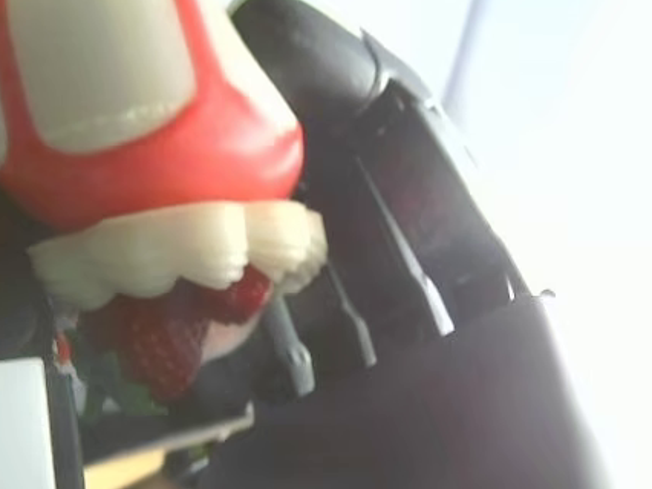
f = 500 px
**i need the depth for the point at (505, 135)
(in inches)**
~17.6 inches

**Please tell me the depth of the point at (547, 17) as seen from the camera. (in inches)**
~13.2 inches

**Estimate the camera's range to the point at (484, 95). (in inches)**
~17.2 inches

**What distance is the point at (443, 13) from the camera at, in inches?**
~14.0 inches

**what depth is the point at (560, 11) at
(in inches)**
~12.8 inches

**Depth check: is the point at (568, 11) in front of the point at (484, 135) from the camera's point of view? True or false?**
true

